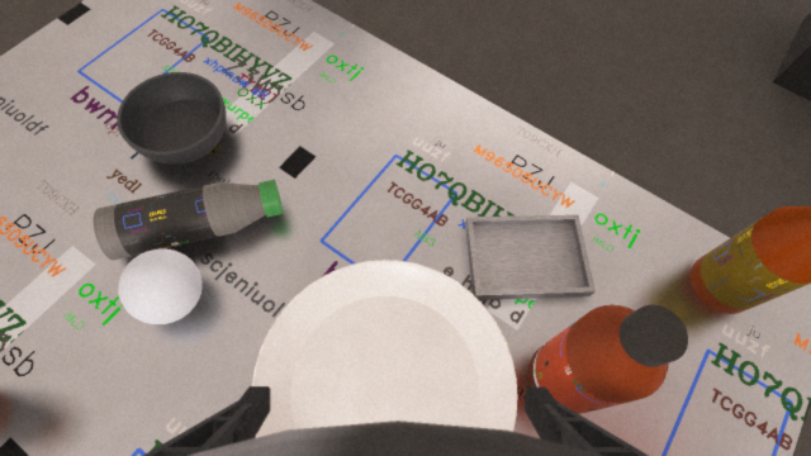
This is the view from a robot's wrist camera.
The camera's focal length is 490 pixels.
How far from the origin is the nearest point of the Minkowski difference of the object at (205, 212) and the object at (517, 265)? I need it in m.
0.158
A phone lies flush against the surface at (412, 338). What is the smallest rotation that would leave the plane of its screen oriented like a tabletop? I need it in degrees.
0
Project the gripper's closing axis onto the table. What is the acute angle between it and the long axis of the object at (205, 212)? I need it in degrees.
16
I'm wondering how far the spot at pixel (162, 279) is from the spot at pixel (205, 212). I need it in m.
0.064
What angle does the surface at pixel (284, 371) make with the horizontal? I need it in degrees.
33
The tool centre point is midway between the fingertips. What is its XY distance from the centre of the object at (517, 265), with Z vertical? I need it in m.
0.186
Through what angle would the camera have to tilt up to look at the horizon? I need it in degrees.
64
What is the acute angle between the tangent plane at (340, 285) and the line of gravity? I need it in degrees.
52
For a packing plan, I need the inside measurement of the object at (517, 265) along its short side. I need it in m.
0.063
